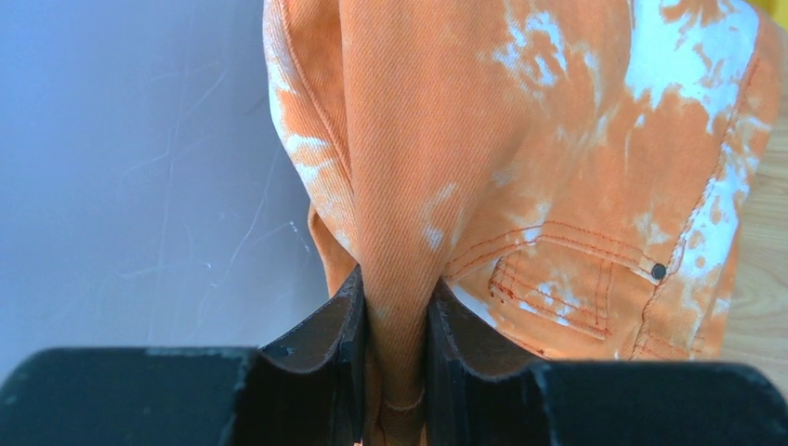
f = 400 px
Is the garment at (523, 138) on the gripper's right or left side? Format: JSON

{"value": "right"}

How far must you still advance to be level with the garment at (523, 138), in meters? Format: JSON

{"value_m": 0.046}

